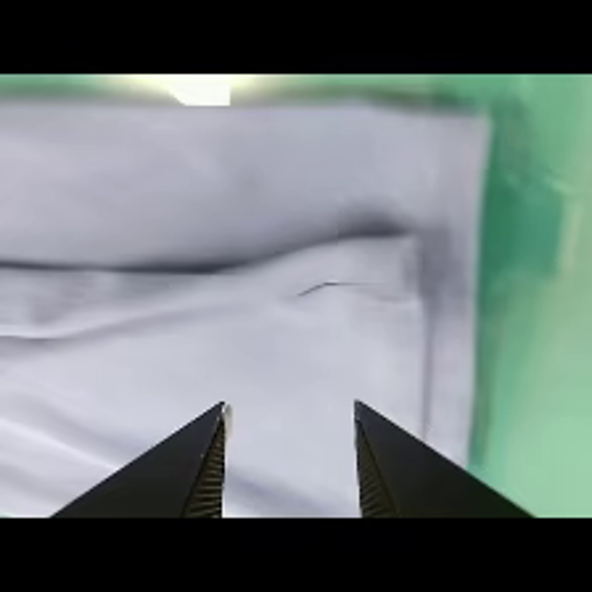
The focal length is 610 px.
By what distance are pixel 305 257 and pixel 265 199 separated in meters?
0.026

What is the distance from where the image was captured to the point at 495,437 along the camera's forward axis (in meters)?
0.237

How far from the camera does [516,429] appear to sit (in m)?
0.233

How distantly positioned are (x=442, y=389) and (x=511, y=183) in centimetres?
7.9

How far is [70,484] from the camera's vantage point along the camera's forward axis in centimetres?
31.4

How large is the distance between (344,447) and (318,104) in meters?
0.137

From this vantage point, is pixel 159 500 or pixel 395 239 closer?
pixel 159 500

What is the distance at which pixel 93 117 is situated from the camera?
22.3 centimetres

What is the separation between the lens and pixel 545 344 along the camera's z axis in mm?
217

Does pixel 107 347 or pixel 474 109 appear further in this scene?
pixel 107 347

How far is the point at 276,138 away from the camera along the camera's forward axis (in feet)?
0.685

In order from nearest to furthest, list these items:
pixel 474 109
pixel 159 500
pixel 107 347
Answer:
pixel 159 500
pixel 474 109
pixel 107 347

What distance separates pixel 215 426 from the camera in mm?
148

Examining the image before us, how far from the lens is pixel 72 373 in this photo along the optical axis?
0.281 metres

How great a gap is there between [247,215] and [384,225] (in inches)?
1.97

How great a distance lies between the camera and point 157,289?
24.8 cm

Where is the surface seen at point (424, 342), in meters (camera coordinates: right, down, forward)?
(0.062, 0.005, 0.225)

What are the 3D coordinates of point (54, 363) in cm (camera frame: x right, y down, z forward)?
(-9.4, 1.6, 28.1)

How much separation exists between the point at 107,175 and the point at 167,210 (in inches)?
1.05

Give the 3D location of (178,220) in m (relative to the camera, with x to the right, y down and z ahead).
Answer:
(-0.030, -0.042, 0.232)

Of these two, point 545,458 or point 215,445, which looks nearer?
point 215,445

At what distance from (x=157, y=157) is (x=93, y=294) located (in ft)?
0.224

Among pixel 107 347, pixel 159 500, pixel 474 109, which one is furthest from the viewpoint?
pixel 107 347
